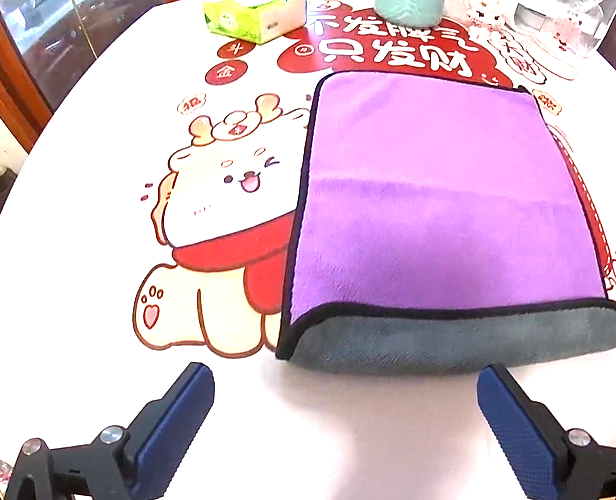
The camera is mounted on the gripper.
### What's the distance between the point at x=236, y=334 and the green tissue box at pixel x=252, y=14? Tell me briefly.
Roughly 15.6 inches.

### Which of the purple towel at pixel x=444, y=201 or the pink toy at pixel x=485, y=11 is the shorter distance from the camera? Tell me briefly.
The purple towel is nearer the lens.

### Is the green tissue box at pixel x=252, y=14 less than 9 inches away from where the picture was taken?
no

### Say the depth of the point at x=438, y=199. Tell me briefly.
About 10.2 inches from the camera.

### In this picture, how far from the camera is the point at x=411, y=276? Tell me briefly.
The point at x=411, y=276 sits about 9.0 inches away.

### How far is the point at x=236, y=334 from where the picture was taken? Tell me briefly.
The camera is 8.7 inches from the point at x=236, y=334.

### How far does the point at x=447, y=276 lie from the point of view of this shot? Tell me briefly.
Around 8.9 inches.

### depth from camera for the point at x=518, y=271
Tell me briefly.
About 8.9 inches from the camera.

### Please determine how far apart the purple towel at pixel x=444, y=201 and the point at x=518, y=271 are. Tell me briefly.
Around 3.4 inches.

